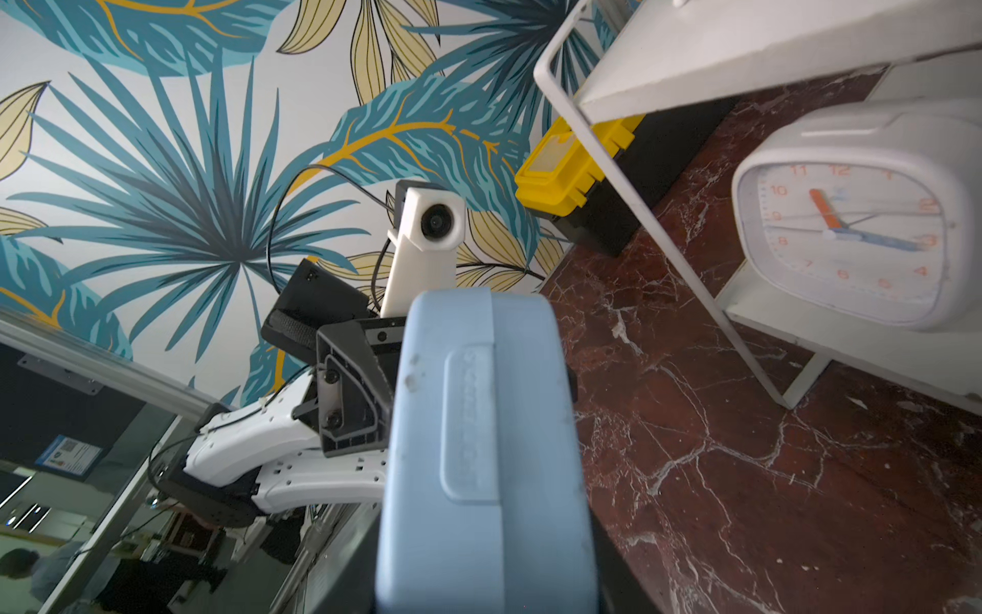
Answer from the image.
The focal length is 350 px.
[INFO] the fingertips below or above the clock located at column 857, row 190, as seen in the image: Below.
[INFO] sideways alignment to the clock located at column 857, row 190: Right: 16.5 cm.
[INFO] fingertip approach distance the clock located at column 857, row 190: 9.6 cm.
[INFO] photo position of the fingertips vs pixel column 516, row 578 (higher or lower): Higher.
